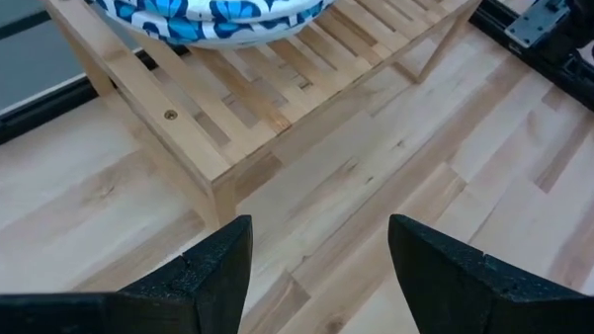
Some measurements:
**Question:** Please identify which of the spot at pixel (x=174, y=27) and the spot at pixel (x=453, y=54) is nearest the camera.
**Answer:** spot at pixel (x=174, y=27)

**Question:** Please identify which of the spot at pixel (x=439, y=100) and the spot at pixel (x=297, y=184) is nearest the camera.
**Answer:** spot at pixel (x=297, y=184)

**Question:** Please identify which of the spot at pixel (x=555, y=156) and the spot at pixel (x=217, y=264) is nearest the camera.
**Answer:** spot at pixel (x=217, y=264)

**Question:** Find the real distance, not the image one, between the spot at pixel (x=174, y=27) and the spot at pixel (x=453, y=54). (Unit: cm)
**Answer:** 54.4

**Question:** what depth is the spot at pixel (x=565, y=126) at
(Unit: cm)
**Answer:** 54.5

**Question:** How far is the spot at pixel (x=565, y=126) from the spot at pixel (x=217, y=264)? (Unit: cm)
**Answer:** 67.6

